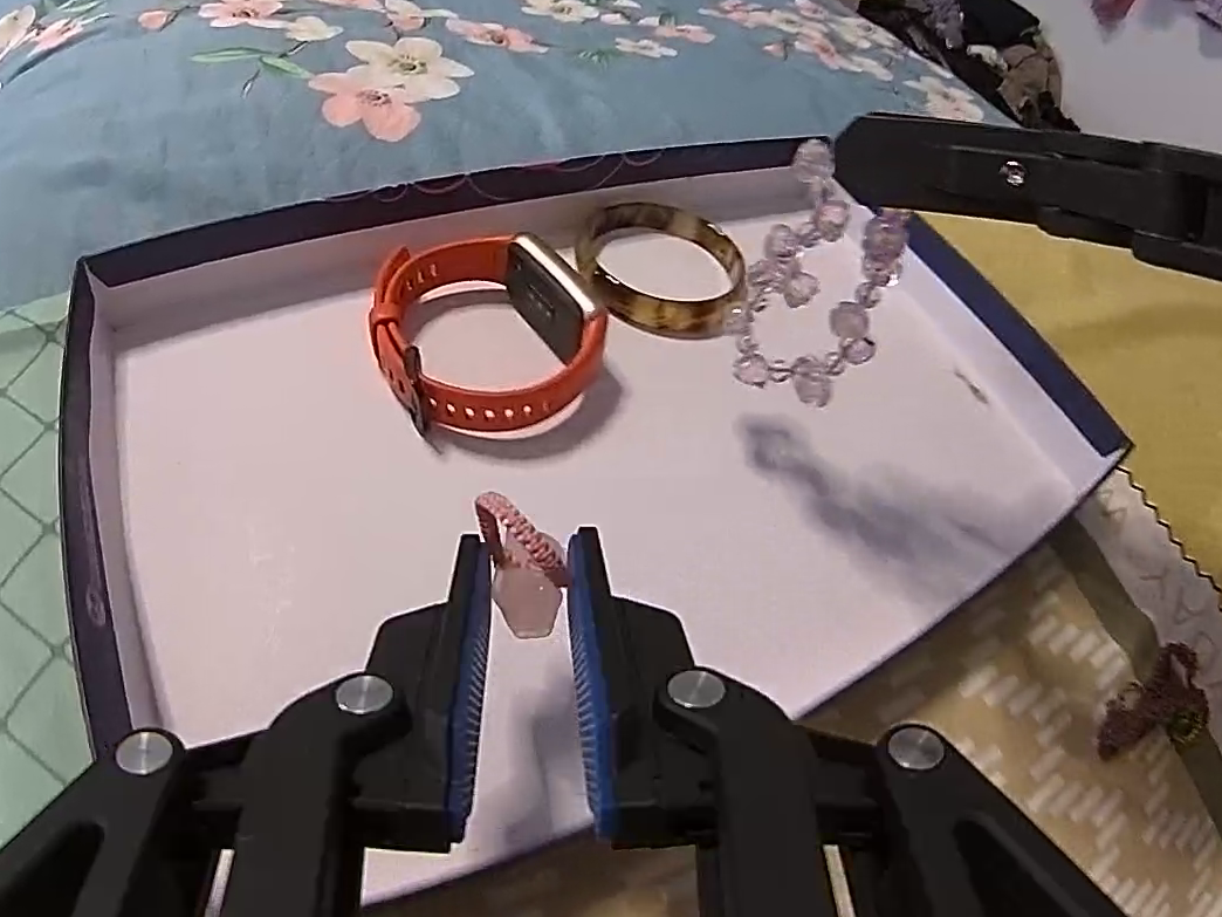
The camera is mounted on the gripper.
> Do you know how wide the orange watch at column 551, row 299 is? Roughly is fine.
65 millimetres.
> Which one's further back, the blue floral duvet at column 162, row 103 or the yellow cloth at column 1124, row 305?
The blue floral duvet.
